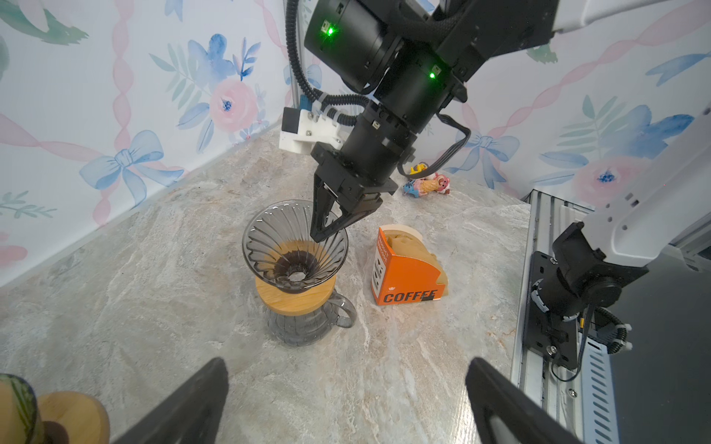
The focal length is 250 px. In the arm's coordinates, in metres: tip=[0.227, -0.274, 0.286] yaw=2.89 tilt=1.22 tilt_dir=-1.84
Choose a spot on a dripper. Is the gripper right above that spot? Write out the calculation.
Dripper: pixel (265, 246)
Where the gripper would land: (337, 442)
Gap right in the picture: about -0.091 m
Gap up in the picture: about 0.160 m
Picture right, in the arm's axes = (cos(yaw), sin(yaw)) = (cos(2.89), sin(2.89)) = (-0.969, 0.249)
Picture up, in the arm's axes = (-sin(yaw), cos(yaw)) = (-0.249, -0.969)
Move = gap right * picture right + gap up * picture up = -0.091 * (-0.969, 0.249) + 0.160 * (-0.249, -0.969) = (0.048, -0.178) m
Target = tip + move = (0.227, -0.274) + (0.048, -0.178) = (0.275, -0.452) m
Length of the move = sqrt(0.048^2 + (-0.178)^2) = 0.184 m
Lined up (within 0.02 m)? 0.184 >= 0.02, so no
